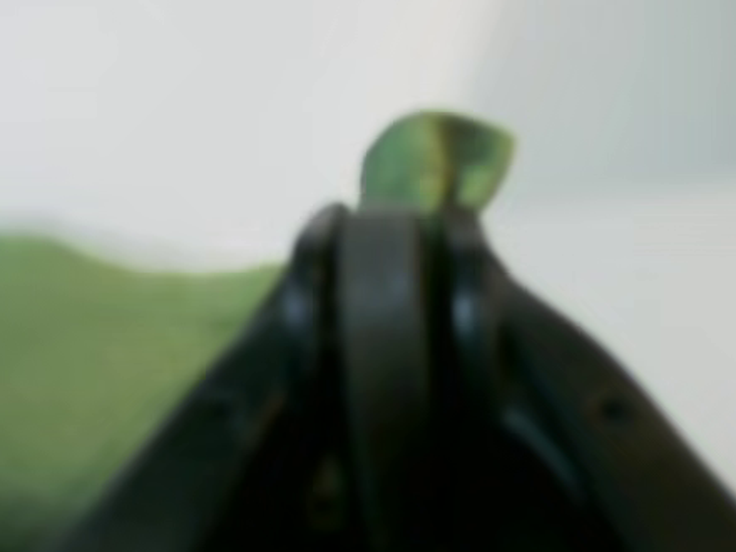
- Find the depth of the spot at pixel (161, 9). I need it in cm.
- Approx. 21.0 cm
- Depth reading at the spot at pixel (32, 121)? I need it in cm.
- Approx. 19.8 cm
- From this vantage point, how far off is the spot at pixel (713, 283)? I need it in cm.
- Approx. 22.1 cm
- So how far is the spot at pixel (161, 9) from the spot at pixel (713, 283)? I need it in cm.
- Approx. 14.4 cm
- Not the pixel distance, the real one: how far is the spot at pixel (532, 144) from the spot at pixel (47, 37)? I need it in cm.
- Approx. 11.0 cm
